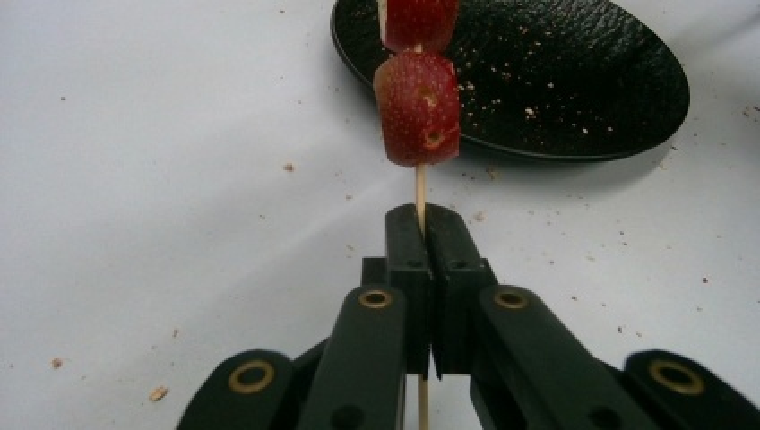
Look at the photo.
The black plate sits 22.9 cm from the camera.
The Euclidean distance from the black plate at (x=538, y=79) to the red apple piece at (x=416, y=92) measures 15.7 cm.
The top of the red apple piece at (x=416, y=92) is 7.6 cm above the table.
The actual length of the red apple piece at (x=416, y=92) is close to 3.2 cm.
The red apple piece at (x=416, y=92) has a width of 2.2 cm.
